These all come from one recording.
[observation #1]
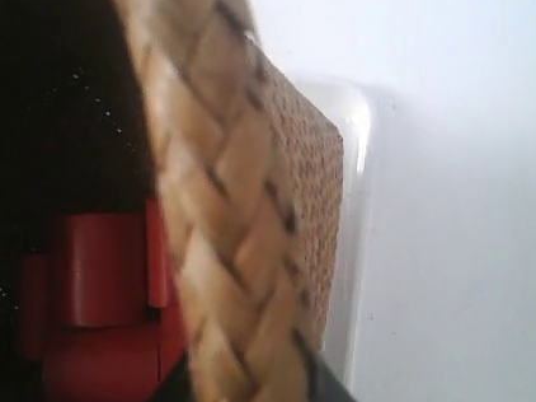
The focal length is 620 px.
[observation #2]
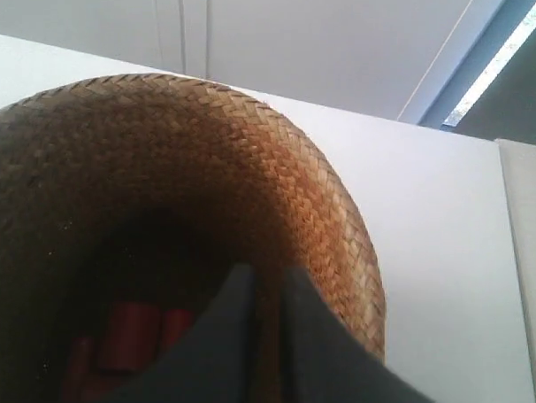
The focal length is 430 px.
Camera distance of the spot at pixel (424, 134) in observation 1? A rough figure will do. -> 39 centimeters
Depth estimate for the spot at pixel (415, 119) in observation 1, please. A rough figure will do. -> 39 centimeters
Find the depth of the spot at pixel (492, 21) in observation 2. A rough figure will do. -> 84 centimeters
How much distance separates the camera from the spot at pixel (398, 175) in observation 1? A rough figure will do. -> 38 centimeters
